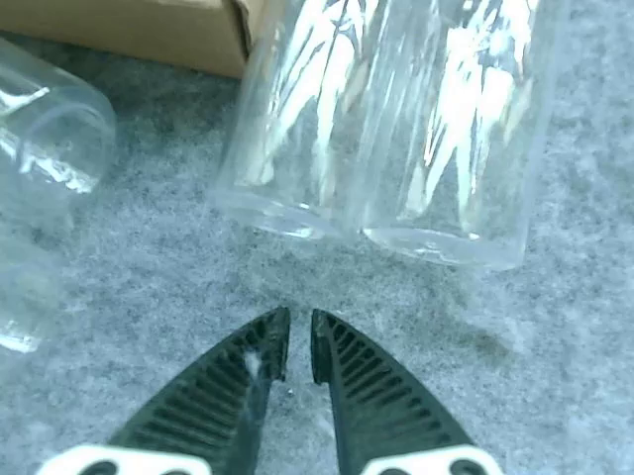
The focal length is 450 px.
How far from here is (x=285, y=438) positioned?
0.131 m

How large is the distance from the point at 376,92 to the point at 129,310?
0.105 metres

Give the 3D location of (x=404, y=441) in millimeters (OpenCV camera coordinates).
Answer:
(14, 38, 83)

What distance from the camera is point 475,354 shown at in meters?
0.134

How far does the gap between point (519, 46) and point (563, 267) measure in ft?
0.246

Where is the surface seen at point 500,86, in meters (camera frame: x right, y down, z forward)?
(0.057, -0.050, 0.148)

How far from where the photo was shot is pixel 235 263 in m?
0.140

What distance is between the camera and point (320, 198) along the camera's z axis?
0.143 metres

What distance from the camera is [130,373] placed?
0.135 metres

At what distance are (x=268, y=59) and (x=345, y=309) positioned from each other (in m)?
0.086

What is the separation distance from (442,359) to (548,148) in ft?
0.247

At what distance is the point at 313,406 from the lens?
133 millimetres

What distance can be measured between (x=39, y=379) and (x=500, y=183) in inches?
6.09

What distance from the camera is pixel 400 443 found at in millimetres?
82

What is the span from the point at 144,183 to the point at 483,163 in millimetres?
110

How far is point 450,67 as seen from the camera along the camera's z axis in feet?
0.488

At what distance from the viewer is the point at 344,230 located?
0.142 meters

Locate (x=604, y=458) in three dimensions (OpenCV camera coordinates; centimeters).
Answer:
(8.0, 6.4, 12.9)
